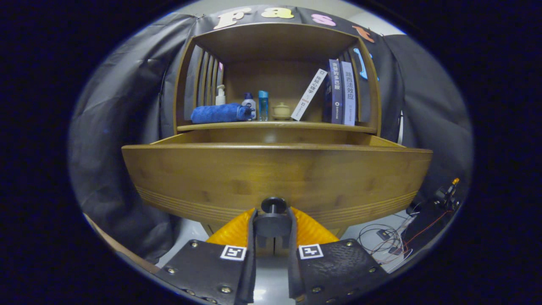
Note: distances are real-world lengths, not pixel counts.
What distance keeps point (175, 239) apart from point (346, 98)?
3.934 ft

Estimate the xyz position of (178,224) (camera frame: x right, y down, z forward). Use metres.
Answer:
(-0.681, 0.537, 0.695)

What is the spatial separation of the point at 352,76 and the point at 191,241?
53.9 cm

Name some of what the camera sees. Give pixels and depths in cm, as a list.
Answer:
- drawer [275,173]: 14.1 cm

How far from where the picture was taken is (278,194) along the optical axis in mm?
149

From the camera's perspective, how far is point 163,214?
0.576 m

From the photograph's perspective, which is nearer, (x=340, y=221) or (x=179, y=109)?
(x=340, y=221)

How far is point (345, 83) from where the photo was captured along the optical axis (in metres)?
0.331

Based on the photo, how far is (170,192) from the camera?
15.5 centimetres

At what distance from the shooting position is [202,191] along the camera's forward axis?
0.151 m

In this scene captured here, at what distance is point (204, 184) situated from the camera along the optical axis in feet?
0.484

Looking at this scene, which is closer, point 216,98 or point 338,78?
point 338,78

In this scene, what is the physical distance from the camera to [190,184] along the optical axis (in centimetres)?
14.9

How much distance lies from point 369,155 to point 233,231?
0.163 m

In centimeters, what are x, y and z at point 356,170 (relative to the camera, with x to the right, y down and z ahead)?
(9.5, 1.6, 13.9)

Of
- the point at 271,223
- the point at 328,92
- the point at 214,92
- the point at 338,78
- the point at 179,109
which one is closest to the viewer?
the point at 271,223

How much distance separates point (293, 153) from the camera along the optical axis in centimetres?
13.4

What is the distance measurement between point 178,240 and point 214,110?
0.895 meters
